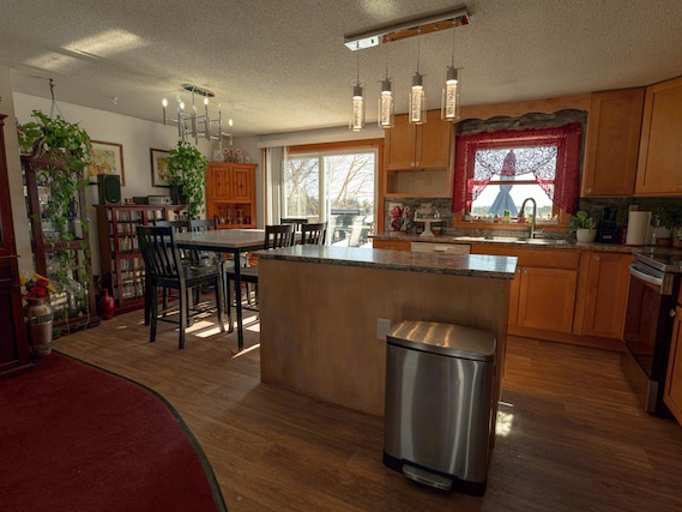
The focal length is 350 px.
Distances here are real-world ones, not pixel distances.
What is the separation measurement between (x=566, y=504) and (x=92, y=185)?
16.3 feet

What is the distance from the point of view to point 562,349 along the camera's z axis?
3.06m

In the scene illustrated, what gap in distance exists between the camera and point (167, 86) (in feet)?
10.7

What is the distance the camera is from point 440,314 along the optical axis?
1756 mm

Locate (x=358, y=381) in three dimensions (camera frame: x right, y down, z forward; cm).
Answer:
(11, 74, 205)

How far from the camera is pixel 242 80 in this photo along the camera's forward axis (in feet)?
10.1

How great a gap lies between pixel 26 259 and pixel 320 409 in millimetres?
2714

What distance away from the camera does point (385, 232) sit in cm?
459

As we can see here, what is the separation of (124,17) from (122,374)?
7.55 ft

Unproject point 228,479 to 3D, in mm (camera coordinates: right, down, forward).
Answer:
(-494, 981, 1554)

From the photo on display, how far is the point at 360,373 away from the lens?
204 centimetres

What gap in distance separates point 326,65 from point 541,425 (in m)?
2.83

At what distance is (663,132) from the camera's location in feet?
9.34

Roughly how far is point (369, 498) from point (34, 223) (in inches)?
142

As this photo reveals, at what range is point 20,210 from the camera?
282 cm

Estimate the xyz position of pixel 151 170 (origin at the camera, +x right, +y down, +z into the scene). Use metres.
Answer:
(-2.51, -1.13, 4.71)

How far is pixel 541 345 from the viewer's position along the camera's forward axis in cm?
314

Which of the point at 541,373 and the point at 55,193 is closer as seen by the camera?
the point at 541,373

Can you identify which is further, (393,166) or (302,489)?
(393,166)

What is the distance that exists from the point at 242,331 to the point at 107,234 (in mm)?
2094

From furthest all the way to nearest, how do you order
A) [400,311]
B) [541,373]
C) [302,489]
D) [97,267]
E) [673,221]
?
[97,267]
[673,221]
[541,373]
[400,311]
[302,489]

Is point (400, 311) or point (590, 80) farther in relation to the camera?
point (590, 80)

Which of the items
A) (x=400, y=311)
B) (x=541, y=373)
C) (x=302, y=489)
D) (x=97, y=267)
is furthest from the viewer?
(x=97, y=267)
